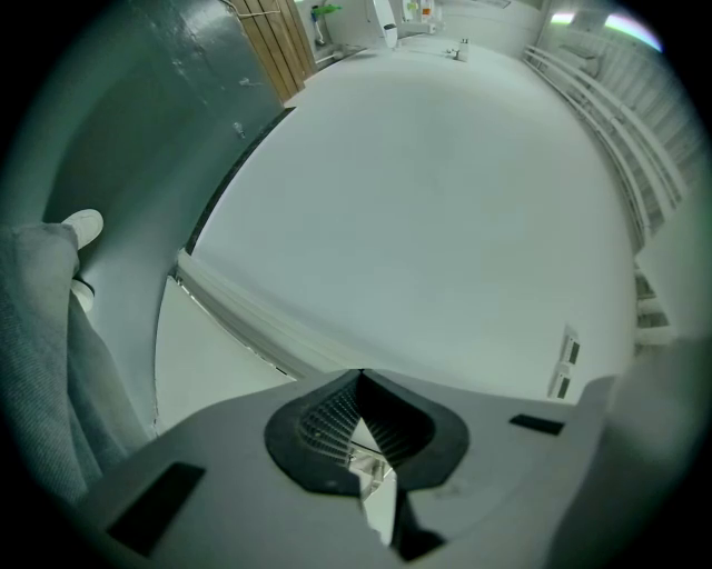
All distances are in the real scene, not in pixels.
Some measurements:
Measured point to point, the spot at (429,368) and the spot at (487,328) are seventeen centimetres apart.
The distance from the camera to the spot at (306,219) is forty-five centimetres.
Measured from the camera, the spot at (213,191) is fifty-five centimetres away.
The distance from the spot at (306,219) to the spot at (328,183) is thirteen centimetres.
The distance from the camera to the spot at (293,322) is forty centimetres.
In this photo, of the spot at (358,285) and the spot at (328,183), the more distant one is the spot at (328,183).
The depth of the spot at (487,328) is thirty-three centimetres.
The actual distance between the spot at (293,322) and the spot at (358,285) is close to nineteen centimetres.
